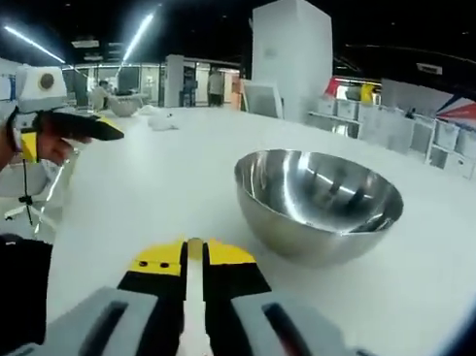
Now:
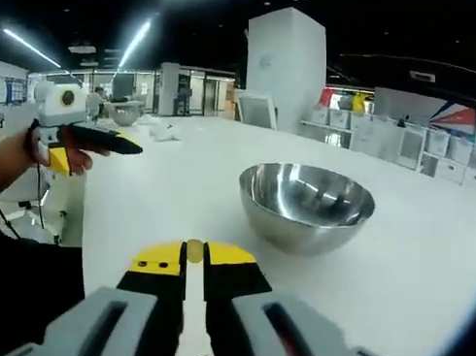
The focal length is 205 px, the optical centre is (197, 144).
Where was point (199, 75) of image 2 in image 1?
[204, 67]
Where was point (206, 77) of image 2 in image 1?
[211, 68]
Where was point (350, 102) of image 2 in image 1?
[357, 92]
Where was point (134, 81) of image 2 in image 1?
[139, 75]
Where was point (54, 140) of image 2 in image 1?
[28, 125]
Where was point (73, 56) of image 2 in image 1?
[76, 51]
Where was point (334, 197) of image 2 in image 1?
[353, 191]
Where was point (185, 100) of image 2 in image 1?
[190, 92]
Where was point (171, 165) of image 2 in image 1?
[166, 155]
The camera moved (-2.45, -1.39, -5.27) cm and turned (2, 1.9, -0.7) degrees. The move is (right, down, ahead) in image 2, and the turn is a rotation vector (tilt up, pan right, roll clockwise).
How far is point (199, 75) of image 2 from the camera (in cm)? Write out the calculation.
Same point in image 1: (204, 67)
Lens distortion: small
With the camera's turn undone = (204, 67) rotated by (-2, -1.9, 0.7) degrees = (198, 75)
Shift in x = 198 - 199 = -1 px, too small to triangulate
Depth by eye ≈ 633.2 cm
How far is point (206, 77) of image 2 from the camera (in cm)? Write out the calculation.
Same point in image 1: (211, 68)
Lens distortion: small
With the camera's turn undone = (211, 68) rotated by (-2, -1.9, 0.7) degrees = (205, 76)
Shift in x = 205 - 206 = -1 px, too small to triangulate
Depth by eye ≈ 620.3 cm
